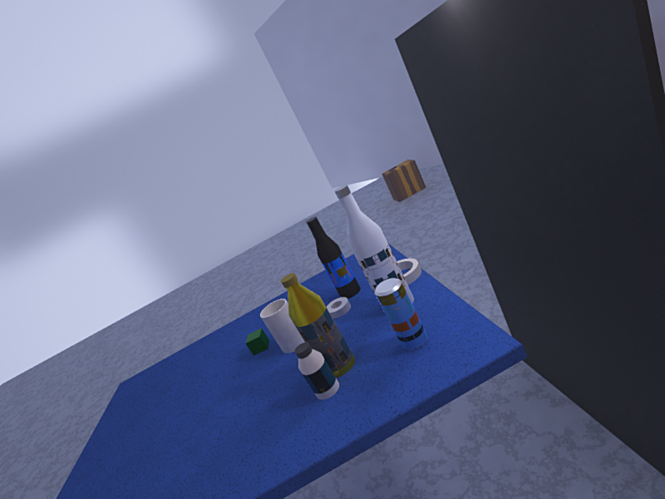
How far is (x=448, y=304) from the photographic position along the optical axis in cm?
81.9

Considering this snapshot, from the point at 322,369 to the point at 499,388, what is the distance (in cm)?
106.8

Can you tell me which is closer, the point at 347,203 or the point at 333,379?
the point at 333,379

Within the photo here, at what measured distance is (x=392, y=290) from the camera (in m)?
0.700

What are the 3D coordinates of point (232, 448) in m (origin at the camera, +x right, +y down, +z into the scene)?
(-0.187, 0.371, 0.739)

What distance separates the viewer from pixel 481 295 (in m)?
2.072

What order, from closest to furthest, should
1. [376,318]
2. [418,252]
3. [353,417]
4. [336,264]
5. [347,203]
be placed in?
[353,417] → [347,203] → [376,318] → [336,264] → [418,252]

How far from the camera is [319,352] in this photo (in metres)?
0.760

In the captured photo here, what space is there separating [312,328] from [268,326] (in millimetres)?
224

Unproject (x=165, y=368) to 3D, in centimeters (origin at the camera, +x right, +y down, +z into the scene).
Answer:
(-51.0, 36.5, 121.3)

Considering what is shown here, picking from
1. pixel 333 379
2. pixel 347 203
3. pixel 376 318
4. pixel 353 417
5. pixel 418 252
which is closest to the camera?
pixel 353 417

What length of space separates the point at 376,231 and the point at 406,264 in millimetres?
247

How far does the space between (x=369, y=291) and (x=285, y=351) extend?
262 millimetres

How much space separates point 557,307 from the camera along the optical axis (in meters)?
1.099

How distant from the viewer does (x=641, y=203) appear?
25.98 inches

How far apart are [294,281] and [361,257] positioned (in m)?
0.175

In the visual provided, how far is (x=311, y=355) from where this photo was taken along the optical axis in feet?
2.366

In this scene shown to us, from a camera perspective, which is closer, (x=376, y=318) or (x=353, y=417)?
(x=353, y=417)

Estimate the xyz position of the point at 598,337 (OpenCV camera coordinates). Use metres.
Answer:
(0.660, 0.218, 0.986)

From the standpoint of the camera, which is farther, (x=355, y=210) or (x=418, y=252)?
(x=418, y=252)

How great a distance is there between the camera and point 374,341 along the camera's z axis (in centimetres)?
82.8

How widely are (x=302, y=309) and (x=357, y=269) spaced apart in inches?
19.26

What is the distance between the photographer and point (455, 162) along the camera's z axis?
4.015 feet
